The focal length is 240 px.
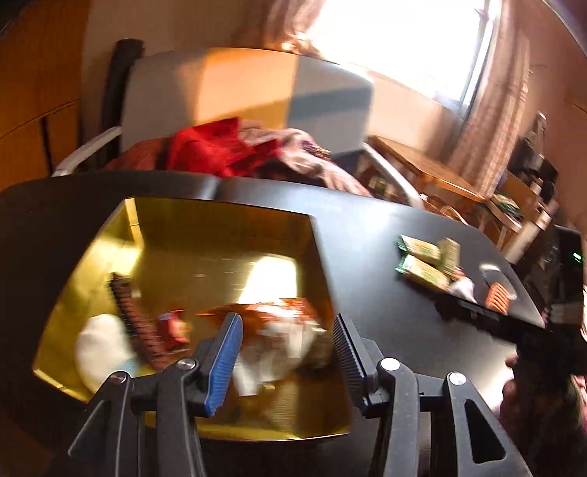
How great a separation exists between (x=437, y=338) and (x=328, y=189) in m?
0.397

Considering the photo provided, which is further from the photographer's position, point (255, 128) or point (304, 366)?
point (255, 128)

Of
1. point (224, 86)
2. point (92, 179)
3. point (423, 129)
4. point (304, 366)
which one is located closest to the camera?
point (304, 366)

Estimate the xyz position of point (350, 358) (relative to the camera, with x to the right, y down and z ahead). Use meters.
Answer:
(0.023, 0.046, 0.082)

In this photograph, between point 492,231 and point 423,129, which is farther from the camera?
point 492,231

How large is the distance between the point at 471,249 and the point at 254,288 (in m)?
0.596

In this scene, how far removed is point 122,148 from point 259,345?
3.722ft

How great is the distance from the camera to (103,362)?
12.8 centimetres

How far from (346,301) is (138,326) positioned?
0.807 ft

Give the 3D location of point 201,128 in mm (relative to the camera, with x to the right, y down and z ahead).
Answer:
(-345, -423, 793)

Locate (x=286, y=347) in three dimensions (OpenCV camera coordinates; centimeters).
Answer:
(-0.5, 8.3, 16.8)

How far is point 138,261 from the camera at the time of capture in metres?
0.271

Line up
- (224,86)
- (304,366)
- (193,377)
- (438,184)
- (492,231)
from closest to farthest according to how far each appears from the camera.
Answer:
(193,377)
(304,366)
(224,86)
(438,184)
(492,231)

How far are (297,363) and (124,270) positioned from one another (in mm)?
244

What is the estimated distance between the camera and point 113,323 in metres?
0.162

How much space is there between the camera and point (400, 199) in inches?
29.66

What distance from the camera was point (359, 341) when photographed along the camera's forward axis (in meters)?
0.089

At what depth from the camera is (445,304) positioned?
1.097 feet

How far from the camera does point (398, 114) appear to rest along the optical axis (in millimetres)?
1236

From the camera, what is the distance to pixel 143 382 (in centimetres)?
5.9

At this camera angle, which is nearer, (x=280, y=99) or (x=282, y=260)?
(x=282, y=260)

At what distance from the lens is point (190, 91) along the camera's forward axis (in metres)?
0.795

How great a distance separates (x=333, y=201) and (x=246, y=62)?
76.7cm
